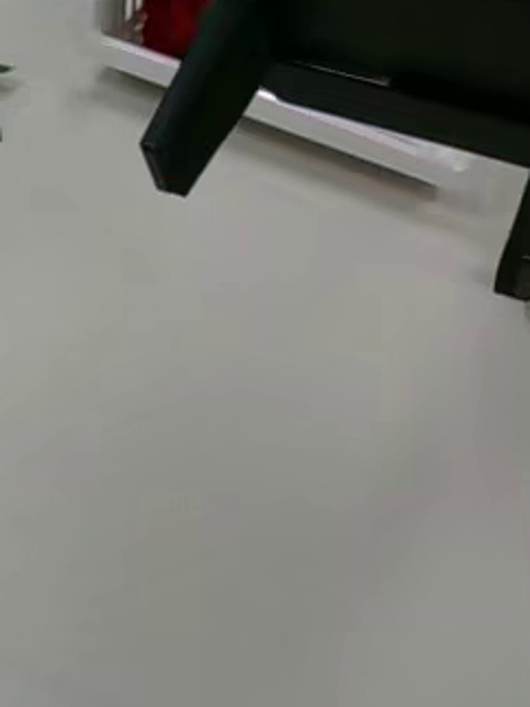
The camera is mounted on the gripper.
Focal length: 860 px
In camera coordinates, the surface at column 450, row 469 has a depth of 52.3 centimetres.
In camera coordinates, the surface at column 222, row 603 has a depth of 42.8 centimetres.
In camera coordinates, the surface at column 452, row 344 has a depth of 60.5 centimetres.
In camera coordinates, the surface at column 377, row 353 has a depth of 58.0 centimetres.
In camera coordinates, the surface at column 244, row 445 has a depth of 49.9 centimetres.
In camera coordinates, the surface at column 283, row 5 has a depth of 25.4 centimetres.
